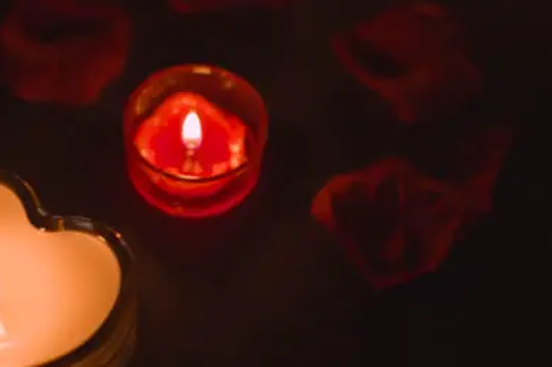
depth of the glass candle holder at (195, 139)	48.3 cm
depth at the dark rose petal at (392, 220)	48.6 cm
viewer distance to pixel (310, 146)	50.4 cm
distance camera to pixel (271, 280)	47.5 cm
the glass candle holder at (195, 139)–the dark rose petal at (392, 220) distance	7.6 cm
direct distance pixel (310, 146)–pixel (35, 119)	10.3 cm
